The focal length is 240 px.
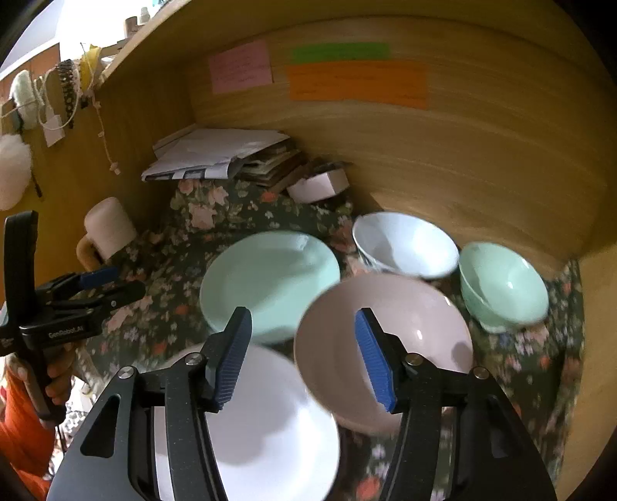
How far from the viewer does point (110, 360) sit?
0.760 feet

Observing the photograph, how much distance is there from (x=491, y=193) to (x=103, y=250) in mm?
614

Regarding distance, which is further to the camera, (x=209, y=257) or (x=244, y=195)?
(x=209, y=257)

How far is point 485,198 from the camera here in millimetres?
260

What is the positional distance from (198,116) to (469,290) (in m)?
0.586

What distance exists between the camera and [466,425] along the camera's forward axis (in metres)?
0.044

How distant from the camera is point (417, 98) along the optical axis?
231mm

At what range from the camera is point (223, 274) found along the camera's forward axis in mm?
331

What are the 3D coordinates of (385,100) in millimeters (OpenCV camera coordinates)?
(112, -208, 256)

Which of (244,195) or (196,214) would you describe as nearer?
(244,195)

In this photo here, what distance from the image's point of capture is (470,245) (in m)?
0.269

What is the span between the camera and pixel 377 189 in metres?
0.357

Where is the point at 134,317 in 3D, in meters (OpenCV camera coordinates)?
(-0.248, 0.092, 0.281)

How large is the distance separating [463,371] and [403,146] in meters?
0.287

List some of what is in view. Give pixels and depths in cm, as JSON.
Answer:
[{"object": "wooden wall", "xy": [463, 174], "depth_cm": 26.1}, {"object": "pink bowl", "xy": [421, 315], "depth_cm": 21.9}, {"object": "white plate", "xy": [270, 424], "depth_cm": 17.6}, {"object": "floral cloth", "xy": [162, 308], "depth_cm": 29.4}, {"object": "green bowl", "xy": [505, 285], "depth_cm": 25.1}, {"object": "white bowl", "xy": [405, 247], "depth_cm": 33.2}]

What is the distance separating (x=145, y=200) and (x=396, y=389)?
19.79 inches

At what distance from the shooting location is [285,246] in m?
0.357

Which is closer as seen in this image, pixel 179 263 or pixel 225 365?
pixel 225 365
